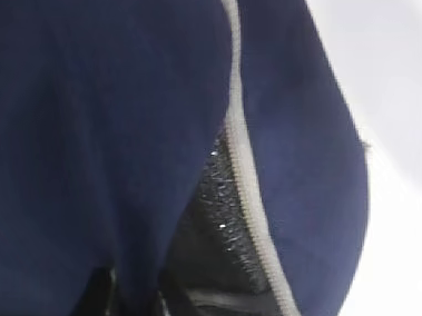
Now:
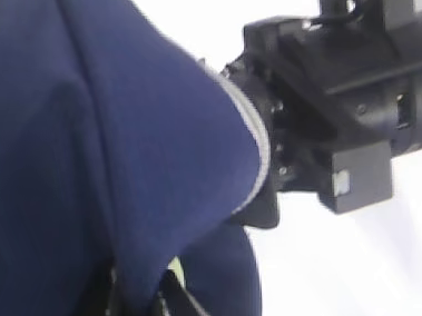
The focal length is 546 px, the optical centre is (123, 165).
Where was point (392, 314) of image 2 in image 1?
out of view
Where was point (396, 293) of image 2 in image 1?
out of view
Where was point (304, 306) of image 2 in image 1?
out of view
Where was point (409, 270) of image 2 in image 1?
out of view
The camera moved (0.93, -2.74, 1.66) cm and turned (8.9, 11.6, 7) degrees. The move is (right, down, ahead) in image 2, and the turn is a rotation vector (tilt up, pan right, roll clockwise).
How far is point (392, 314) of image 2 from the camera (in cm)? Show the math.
Match in image 1: out of view, so can't triangulate
Estimated depth ~ 57.7 cm
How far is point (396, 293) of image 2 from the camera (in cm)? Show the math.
Match in image 1: out of view, so can't triangulate
Estimated depth ~ 59.5 cm
